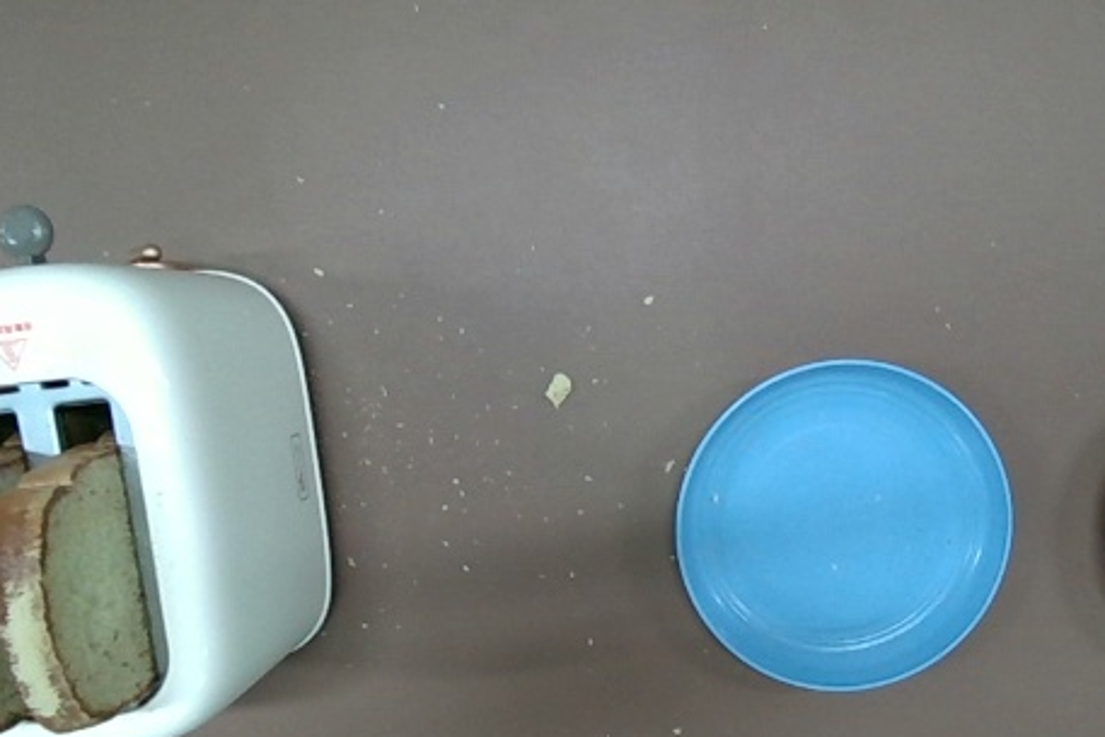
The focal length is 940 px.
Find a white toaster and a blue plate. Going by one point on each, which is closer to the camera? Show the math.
White toaster: pixel (168, 358), depth ≈ 40.7 cm
Blue plate: pixel (845, 518), depth ≈ 56.4 cm
Depths: 40.7 < 56.4
Closer: white toaster
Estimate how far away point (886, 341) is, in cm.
55.8
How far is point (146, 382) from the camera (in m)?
0.401
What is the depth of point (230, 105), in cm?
54.2
